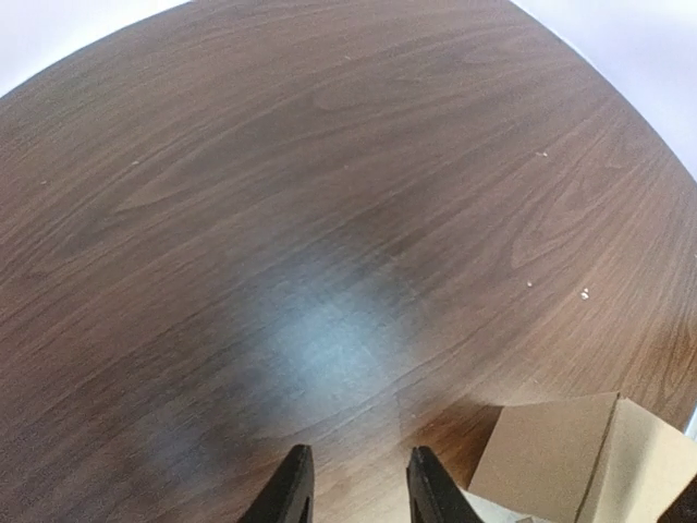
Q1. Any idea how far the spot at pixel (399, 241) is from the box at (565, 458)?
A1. The distance separating the spot at pixel (399, 241) and the box at (565, 458) is roughly 169 mm.

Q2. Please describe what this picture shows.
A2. The picture shows a dark brown surface with a wood-grain pattern and a bright reflection, with two black gripper fingertips at the bottom edge and a light brown box in the lower right corner.

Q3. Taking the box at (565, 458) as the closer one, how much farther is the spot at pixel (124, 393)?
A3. The extra depth of the spot at pixel (124, 393) over the box at (565, 458) is 45 mm.

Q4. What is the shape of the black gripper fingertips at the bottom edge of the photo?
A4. They are narrow and tapered, with small blunt tips.

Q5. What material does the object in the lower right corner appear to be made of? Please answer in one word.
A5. Cardboard

